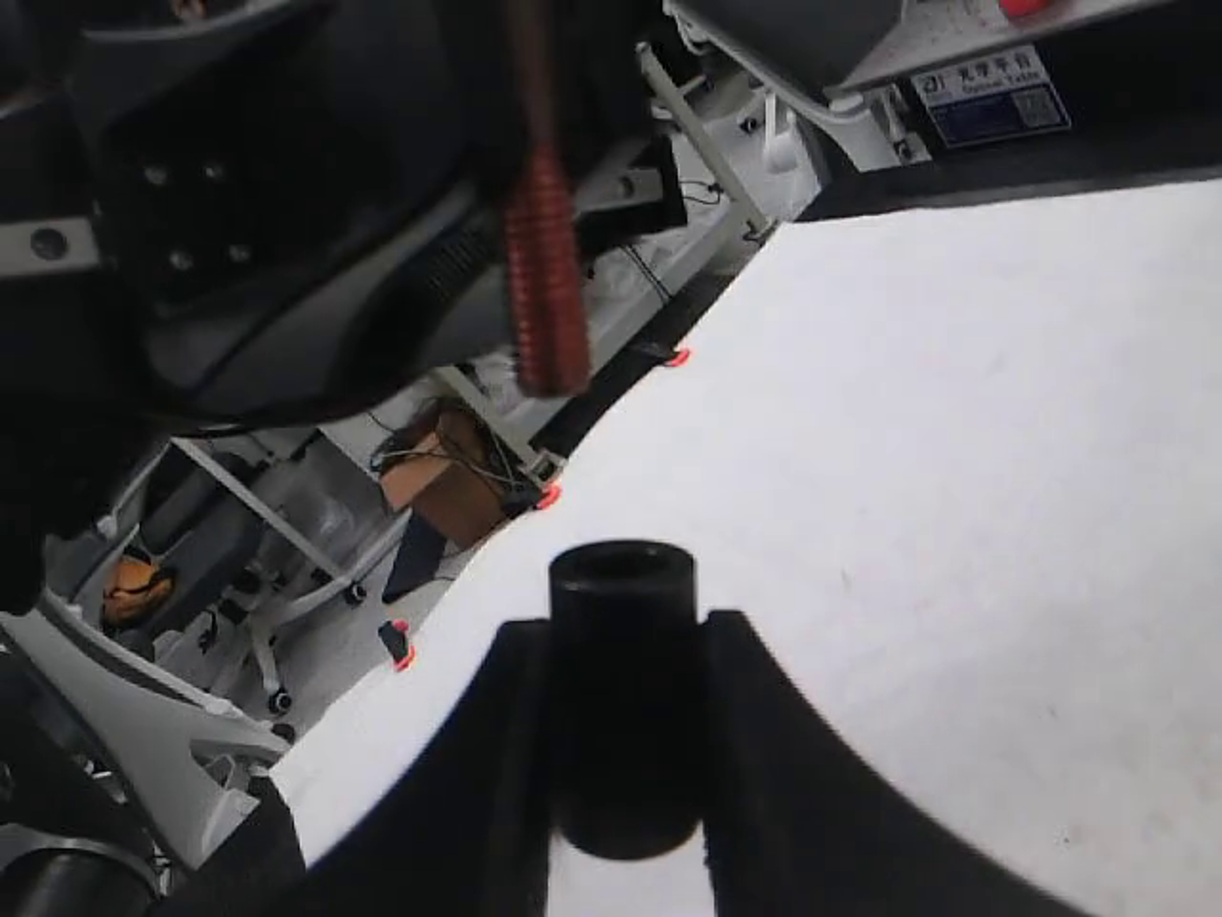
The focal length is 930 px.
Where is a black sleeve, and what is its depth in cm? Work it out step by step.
Position in the image: (621, 707)
Endpoints: (623, 541), (634, 859)
Apparent size = √((634 - 623)² + (859 - 541)²) = 318 px
Real size ≈ 3.7 cm
Depth = focal length · real size / apparent size = 930 · 3.7 / 318 = 10.8 cm
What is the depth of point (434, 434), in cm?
235.1
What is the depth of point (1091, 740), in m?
0.315
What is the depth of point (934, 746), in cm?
34.9
